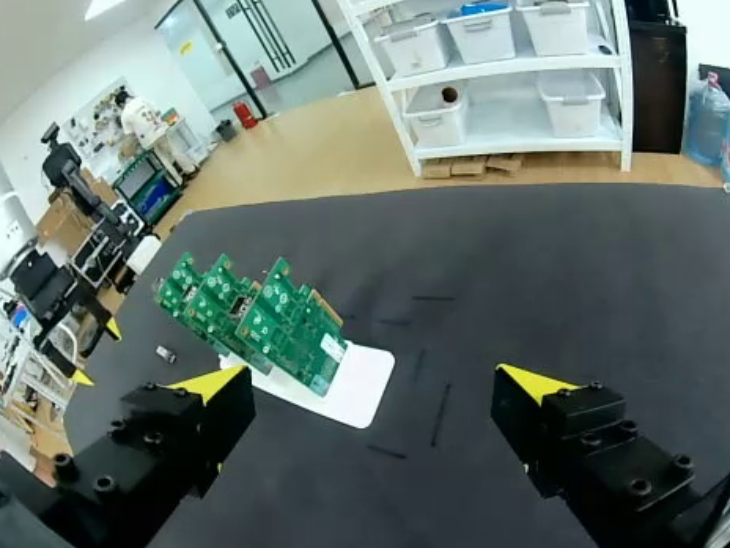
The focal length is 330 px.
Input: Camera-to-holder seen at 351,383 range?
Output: 311 mm
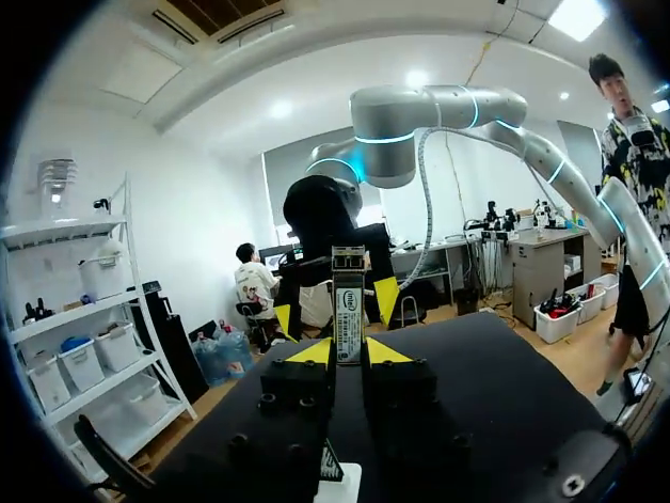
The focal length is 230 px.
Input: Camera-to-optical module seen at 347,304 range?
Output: 95 mm
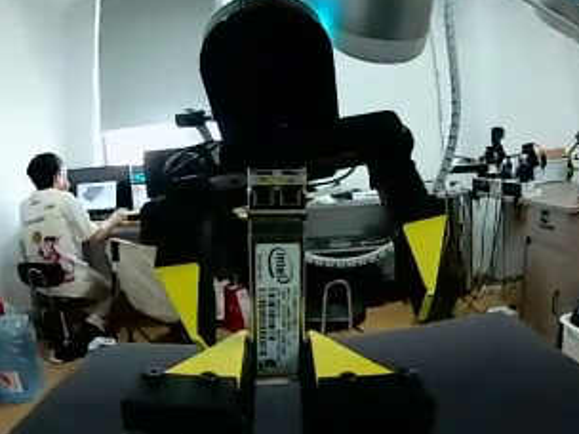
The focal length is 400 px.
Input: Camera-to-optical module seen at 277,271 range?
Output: 98 mm
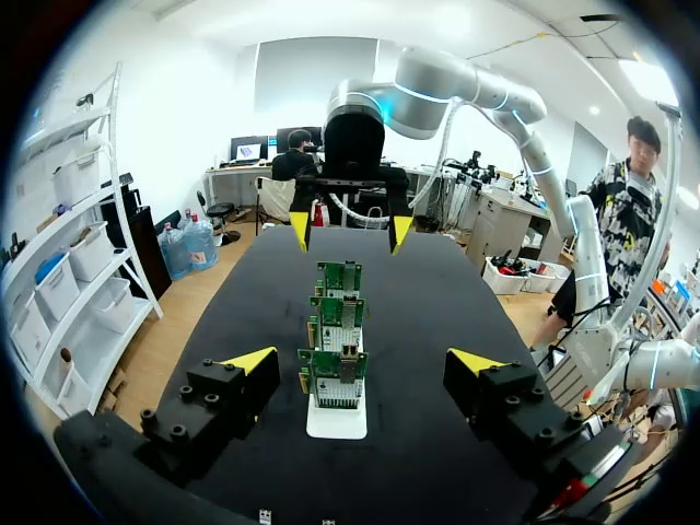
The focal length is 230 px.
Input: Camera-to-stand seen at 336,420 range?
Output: 262 mm
